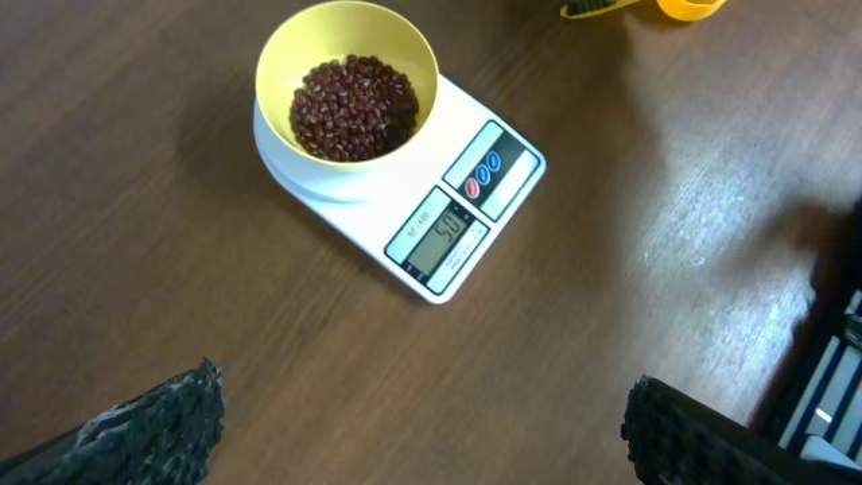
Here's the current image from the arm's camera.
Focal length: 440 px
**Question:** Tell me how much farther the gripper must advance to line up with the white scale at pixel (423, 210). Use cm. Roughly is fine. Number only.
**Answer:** 24

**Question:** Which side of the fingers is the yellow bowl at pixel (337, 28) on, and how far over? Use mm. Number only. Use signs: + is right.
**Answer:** -68

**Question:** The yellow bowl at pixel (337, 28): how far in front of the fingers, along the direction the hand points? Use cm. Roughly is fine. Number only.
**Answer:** 28

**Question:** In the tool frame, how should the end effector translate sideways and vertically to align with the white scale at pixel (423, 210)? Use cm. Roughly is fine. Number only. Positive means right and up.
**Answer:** -1, -5

